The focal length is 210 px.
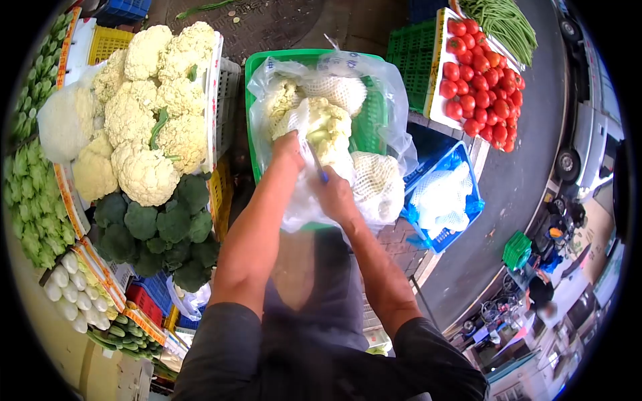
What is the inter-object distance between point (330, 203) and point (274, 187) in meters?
0.115

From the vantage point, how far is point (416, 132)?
0.955 m

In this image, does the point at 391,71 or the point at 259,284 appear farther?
the point at 391,71

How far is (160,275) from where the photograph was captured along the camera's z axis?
1024 mm

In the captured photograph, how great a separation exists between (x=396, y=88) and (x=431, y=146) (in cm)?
54.1

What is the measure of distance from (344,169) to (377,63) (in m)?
0.316

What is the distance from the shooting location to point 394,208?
0.606 metres

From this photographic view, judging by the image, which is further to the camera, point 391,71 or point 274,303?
point 274,303

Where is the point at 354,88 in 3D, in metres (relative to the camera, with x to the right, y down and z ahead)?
(0.115, -0.312, 0.547)

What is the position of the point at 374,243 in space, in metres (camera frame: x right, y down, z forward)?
(0.117, 0.100, 0.391)

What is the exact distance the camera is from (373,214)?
0.587 metres

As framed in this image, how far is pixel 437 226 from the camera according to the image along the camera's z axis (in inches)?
36.85

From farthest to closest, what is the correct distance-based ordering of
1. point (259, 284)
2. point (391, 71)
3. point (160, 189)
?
point (391, 71)
point (160, 189)
point (259, 284)

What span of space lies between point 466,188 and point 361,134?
2.062 ft

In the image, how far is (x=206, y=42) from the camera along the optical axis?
36.2cm

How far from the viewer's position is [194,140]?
18.93 inches

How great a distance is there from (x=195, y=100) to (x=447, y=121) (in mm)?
804

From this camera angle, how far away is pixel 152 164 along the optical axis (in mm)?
364

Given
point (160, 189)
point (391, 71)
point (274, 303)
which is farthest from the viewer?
point (274, 303)

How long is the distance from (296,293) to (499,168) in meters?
2.168

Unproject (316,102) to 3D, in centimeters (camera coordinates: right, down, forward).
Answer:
(0.1, -26.4, 56.0)

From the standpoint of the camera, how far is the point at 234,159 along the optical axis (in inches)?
34.83
